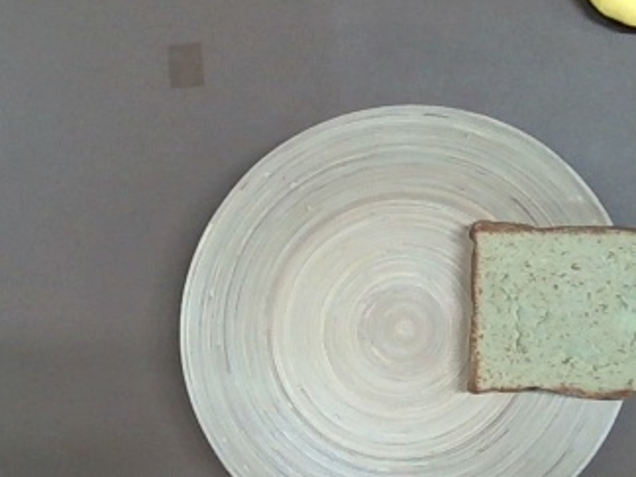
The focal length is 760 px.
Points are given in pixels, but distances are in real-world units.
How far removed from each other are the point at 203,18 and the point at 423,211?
7.91 inches

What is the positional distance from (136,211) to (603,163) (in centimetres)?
32.7

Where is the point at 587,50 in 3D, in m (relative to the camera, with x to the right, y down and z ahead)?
(0.182, -0.126, 0.544)

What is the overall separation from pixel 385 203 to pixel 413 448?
17.3 cm

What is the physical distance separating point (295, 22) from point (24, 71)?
19.3cm

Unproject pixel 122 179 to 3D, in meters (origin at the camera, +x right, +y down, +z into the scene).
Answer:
(-0.139, -0.042, 0.539)

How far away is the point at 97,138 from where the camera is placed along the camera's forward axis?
0.537m

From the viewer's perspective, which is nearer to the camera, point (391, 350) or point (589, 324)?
point (589, 324)

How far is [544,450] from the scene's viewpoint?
1.692 ft

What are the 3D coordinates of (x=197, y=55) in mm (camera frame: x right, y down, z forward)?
(-85, -126, 538)

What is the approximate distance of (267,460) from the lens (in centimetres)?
51.4

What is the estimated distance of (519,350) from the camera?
506mm

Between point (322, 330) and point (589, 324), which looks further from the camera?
point (322, 330)

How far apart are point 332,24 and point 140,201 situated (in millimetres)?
181

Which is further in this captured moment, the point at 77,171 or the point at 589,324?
the point at 77,171

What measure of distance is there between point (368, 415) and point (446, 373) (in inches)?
2.44

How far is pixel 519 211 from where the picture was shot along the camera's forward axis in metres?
0.517

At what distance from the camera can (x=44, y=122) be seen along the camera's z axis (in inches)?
21.09

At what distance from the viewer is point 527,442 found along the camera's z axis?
520 millimetres

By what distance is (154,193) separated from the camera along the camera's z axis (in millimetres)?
541

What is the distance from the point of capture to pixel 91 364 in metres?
0.541
